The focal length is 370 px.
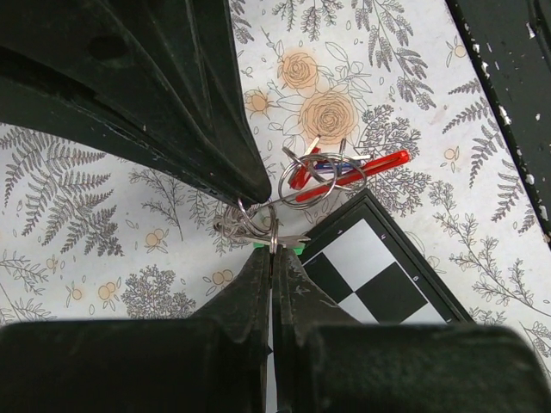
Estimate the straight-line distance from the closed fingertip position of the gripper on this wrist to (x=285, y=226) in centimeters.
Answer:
13.0

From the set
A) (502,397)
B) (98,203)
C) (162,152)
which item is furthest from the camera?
(98,203)

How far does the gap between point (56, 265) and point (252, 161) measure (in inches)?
9.96

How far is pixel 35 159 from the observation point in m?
0.31

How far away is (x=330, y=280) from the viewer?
25.4 cm

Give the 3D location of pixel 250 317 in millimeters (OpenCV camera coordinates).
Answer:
(-5, 23, 77)

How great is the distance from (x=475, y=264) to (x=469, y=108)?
111mm

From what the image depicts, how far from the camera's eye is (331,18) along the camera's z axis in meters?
0.27

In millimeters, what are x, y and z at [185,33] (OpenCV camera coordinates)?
(-25, -48, 102)

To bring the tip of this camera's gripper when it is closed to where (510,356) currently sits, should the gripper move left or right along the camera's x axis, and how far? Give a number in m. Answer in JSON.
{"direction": "right", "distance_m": 0.019}

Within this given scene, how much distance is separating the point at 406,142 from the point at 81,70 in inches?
9.23

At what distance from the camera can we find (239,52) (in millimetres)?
282

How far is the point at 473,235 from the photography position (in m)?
0.26

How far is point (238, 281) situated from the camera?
103 millimetres

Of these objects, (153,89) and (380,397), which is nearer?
(380,397)

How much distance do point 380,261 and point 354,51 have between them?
154 mm

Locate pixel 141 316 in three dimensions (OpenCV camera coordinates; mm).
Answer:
(-107, 88, 296)

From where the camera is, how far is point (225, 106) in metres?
0.12

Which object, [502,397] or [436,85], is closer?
[502,397]

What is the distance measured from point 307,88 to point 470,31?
12.1cm

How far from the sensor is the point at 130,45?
0.244ft

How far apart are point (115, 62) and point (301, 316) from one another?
66 mm

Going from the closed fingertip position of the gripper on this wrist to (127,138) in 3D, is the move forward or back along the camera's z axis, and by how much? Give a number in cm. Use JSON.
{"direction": "back", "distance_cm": 5.1}

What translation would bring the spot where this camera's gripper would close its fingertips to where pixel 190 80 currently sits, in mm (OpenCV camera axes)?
(-25, -56, -44)

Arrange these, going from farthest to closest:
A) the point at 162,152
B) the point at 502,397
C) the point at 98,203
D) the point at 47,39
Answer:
the point at 98,203
the point at 162,152
the point at 47,39
the point at 502,397

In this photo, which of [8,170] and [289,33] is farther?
[8,170]

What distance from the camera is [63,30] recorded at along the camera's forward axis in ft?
0.22
